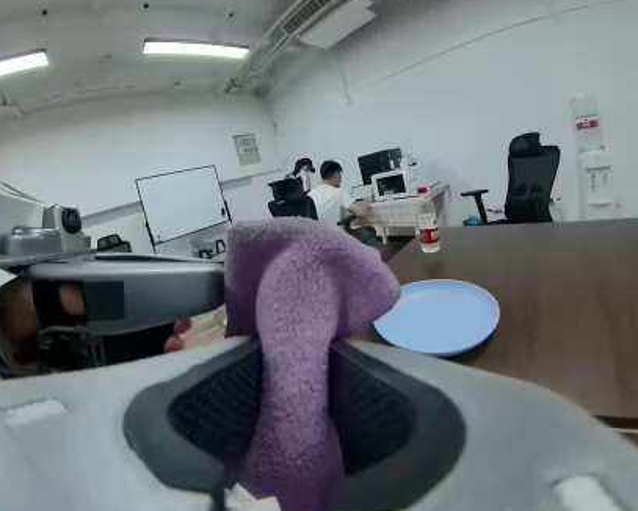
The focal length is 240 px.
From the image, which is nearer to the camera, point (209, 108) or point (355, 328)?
point (355, 328)

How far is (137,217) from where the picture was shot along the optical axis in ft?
9.214

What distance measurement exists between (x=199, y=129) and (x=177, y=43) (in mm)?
1865

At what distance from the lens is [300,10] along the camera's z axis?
1942 mm

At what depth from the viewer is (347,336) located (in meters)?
0.110

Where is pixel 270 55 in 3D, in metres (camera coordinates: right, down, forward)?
(-0.701, -3.124, 2.883)

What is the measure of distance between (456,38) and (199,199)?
4075 millimetres

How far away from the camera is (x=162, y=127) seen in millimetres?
2922

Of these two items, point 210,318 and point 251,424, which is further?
point 210,318

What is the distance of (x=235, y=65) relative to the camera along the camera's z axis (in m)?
3.013

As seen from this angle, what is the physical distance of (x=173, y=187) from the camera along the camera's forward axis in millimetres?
2932

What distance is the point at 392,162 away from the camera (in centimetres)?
226.7

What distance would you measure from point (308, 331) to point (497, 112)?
3187mm

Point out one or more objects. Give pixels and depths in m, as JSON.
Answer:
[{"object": "plate", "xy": [442, 315], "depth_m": 0.496}]

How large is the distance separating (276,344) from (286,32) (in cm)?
364.1

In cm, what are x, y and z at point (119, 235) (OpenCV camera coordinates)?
(-278.7, -19.7, 266.4)

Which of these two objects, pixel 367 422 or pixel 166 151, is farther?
pixel 166 151

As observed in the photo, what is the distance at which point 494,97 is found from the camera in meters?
1.984
